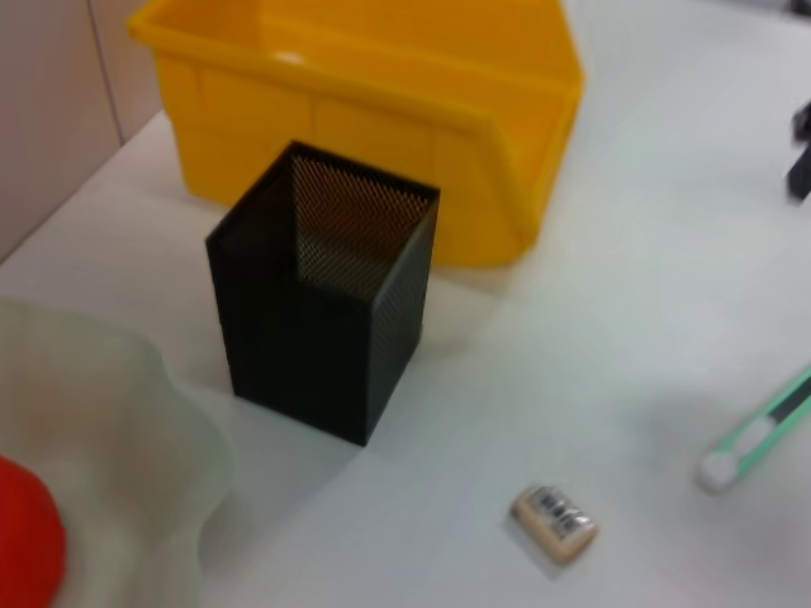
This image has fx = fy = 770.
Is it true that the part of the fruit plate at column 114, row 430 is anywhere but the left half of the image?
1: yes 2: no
2: no
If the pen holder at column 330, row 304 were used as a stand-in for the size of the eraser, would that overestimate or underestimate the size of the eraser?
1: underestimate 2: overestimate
2: overestimate
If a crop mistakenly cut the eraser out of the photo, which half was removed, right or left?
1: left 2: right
2: right
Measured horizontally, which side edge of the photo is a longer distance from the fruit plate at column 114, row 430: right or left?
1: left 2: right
2: right
